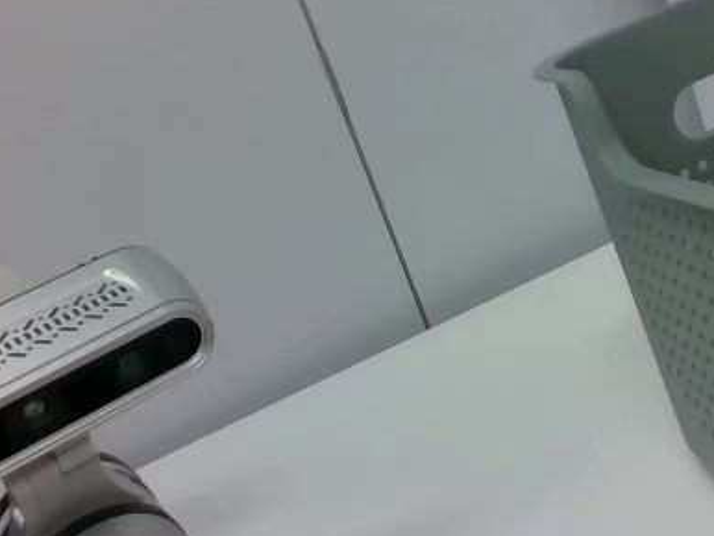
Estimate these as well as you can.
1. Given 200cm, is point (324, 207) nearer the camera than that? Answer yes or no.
yes
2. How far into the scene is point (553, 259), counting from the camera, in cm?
89cm
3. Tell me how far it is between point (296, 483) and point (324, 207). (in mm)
241mm
